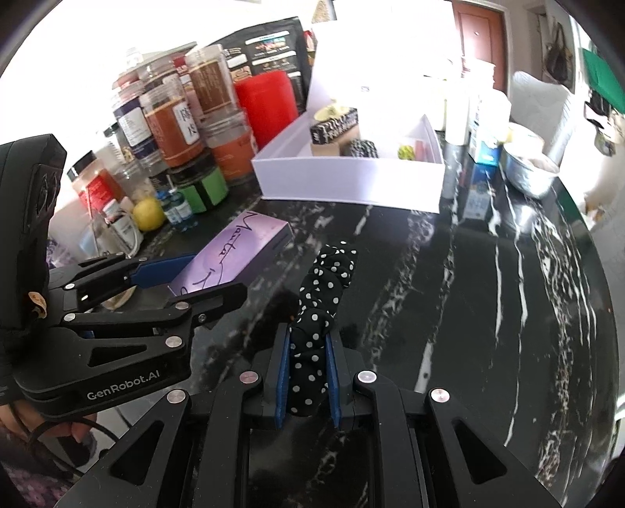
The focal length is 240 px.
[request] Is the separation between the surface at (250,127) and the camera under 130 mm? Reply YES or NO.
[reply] NO.
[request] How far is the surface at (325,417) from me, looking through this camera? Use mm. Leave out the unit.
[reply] 138
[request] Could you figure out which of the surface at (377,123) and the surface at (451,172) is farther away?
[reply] surface at (377,123)
